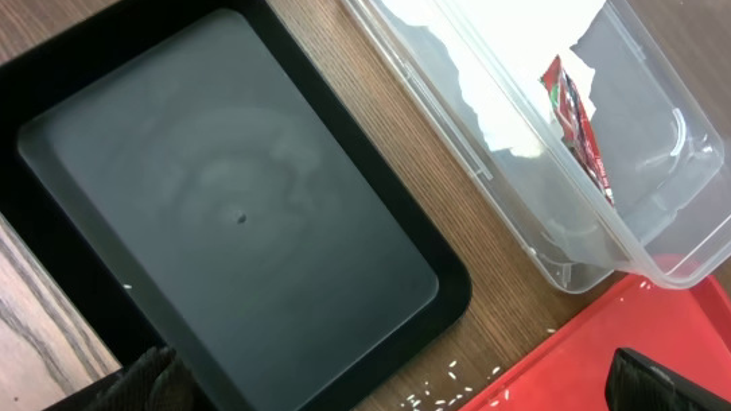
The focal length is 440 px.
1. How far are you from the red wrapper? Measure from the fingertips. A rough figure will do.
About 0.23 m straight-line.
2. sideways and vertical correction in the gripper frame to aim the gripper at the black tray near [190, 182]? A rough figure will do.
It's 0.14 m to the left and 0.03 m down.
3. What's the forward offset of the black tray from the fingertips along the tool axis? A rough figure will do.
The black tray is 0.20 m ahead.
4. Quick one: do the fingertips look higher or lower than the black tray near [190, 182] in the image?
The fingertips are lower in the image.
